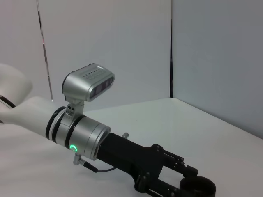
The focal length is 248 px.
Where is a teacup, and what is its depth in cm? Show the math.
Position in the image: (199, 187)
Edges: (179, 186), (215, 186)
Apparent span = 215 - 179 = 36 px
Actual span ≈ 5.1 cm
Distance = focal length * actual span / apparent span = 248 * 5.1 / 36 = 35.1 cm
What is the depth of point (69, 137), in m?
0.37
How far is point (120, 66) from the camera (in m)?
0.80
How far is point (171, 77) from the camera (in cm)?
88.7
